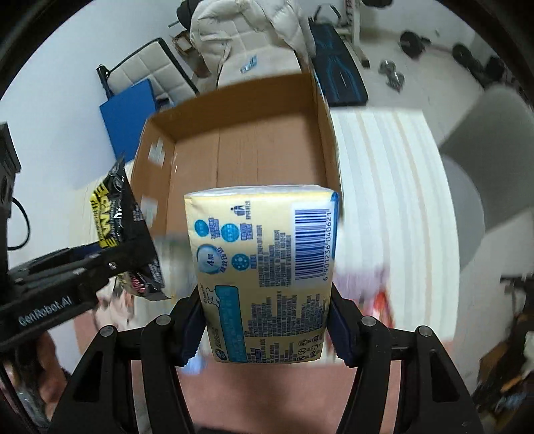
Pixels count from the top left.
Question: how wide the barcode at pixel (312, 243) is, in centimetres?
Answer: Approx. 1.3 cm

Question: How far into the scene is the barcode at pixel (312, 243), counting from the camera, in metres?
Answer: Approx. 0.077 m

